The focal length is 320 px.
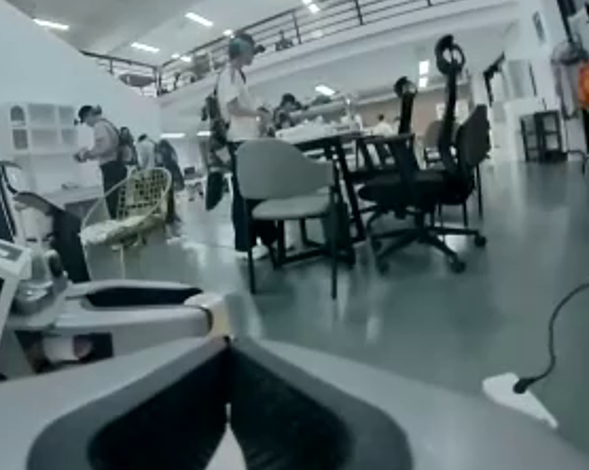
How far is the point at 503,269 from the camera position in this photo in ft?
4.944

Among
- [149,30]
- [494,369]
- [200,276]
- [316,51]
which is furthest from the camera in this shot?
[149,30]

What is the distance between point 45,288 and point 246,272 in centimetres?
191.4

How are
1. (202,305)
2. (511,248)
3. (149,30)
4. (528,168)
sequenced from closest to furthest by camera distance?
(202,305)
(511,248)
(528,168)
(149,30)

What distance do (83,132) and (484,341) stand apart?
4.692 metres

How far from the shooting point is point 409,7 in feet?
15.924

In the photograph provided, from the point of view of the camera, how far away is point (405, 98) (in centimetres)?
231.1

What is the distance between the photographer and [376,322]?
130.3 cm

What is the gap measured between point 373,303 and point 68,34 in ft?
29.972

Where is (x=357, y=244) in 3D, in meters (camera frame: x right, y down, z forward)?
(0.439, 0.071, 2.294)

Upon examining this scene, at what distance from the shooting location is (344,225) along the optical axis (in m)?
1.808

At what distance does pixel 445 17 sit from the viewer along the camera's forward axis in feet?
15.082

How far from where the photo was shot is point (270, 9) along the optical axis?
6.391 m

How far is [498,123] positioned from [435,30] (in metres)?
2.135

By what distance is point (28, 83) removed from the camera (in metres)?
2.838

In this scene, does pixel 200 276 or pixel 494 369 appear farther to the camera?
pixel 200 276

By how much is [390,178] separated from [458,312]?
0.798 metres

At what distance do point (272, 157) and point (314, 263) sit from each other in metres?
0.895

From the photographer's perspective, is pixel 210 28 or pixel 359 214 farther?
pixel 210 28

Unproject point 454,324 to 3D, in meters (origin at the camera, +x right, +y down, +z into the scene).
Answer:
(0.600, 0.344, 1.182)

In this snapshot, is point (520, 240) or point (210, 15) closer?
point (520, 240)

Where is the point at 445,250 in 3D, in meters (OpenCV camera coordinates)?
(0.782, 0.095, 1.644)

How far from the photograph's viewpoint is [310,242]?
2.355 metres
